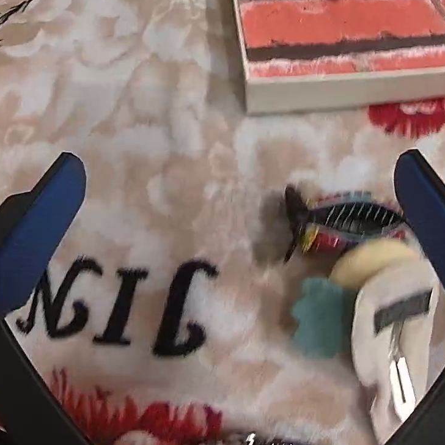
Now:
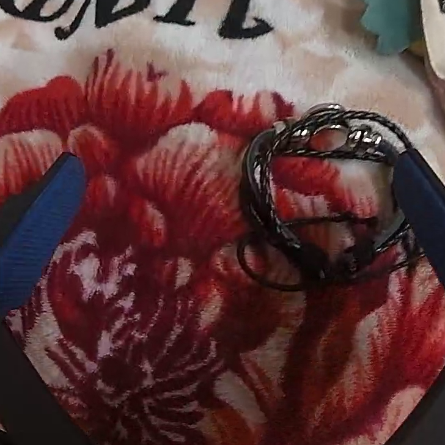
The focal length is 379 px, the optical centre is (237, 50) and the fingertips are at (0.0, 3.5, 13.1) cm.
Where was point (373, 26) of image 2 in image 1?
[303, 345]
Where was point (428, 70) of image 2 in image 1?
[356, 376]
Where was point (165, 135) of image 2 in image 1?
[119, 439]
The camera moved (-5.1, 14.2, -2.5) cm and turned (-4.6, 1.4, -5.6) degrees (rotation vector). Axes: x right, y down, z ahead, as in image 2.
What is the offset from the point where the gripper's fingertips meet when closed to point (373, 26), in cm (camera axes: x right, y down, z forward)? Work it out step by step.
Same point in image 1: (303, 345)
Lens distortion: too large to triangulate
Estimated depth ≈ 17.7 cm
Right of the camera ≈ 6.7 cm
Down from the camera ≈ -1.2 cm
Offset = (right, down, depth) - fingertips = (6.7, -1.2, 17.7) - (0.0, 3.5, 13.1) = (6.7, -4.7, 4.6) cm
Between the fingers? no
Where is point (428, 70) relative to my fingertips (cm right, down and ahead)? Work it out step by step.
Same point in image 1: (356, 376)
Lens distortion: too large to triangulate
Estimated depth ≈ 16.5 cm
Right of the camera ≈ 9.2 cm
Down from the camera ≈ 1.0 cm
Offset = (right, down, depth) - fingertips = (9.2, 1.0, 16.5) - (0.0, 3.5, 13.1) = (9.2, -2.5, 3.4) cm
Between the fingers? no
